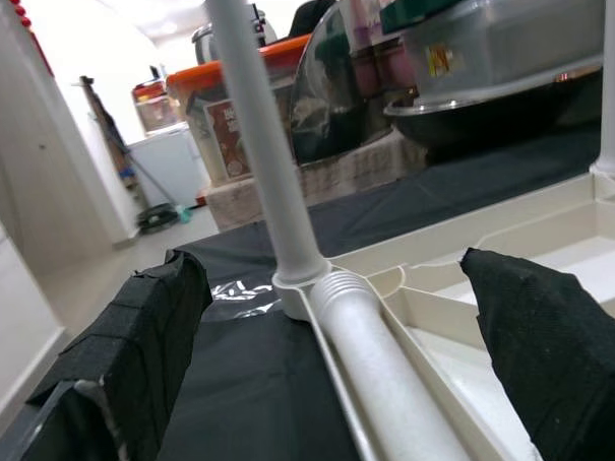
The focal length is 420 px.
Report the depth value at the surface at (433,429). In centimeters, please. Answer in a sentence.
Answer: The distance from the camera to the surface at (433,429) is 20.4 cm.
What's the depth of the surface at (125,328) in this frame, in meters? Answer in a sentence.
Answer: The surface at (125,328) is at a depth of 0.068 m.
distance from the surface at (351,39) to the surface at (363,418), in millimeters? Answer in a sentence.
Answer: The 3D distance between the surface at (351,39) and the surface at (363,418) comes to 998 mm.
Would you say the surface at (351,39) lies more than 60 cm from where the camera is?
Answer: yes
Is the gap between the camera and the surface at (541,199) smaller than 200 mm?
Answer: no
